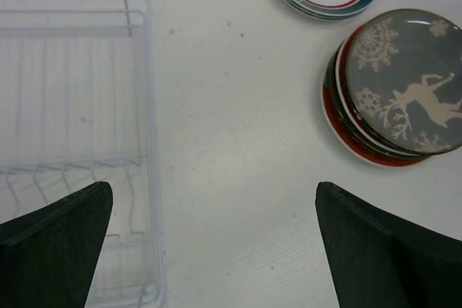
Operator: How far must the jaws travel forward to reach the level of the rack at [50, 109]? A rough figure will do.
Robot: 25 centimeters
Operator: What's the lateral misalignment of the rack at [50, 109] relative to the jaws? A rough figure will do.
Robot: Left: 23 centimeters
